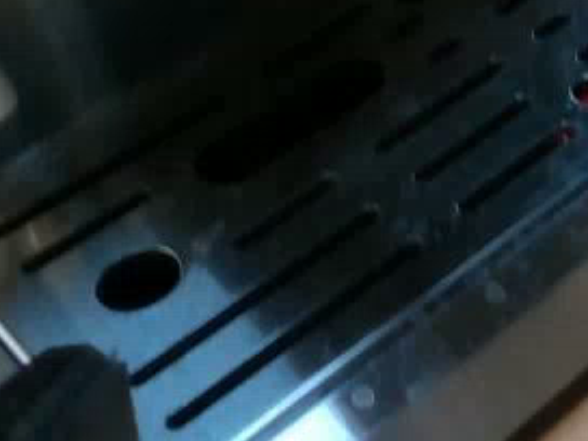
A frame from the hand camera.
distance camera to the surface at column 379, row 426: 26.5 cm.
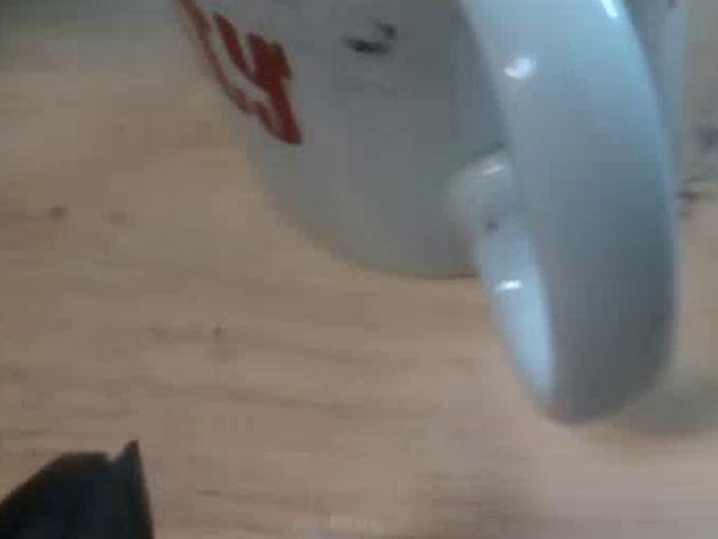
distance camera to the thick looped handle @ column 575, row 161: 12.8 cm.
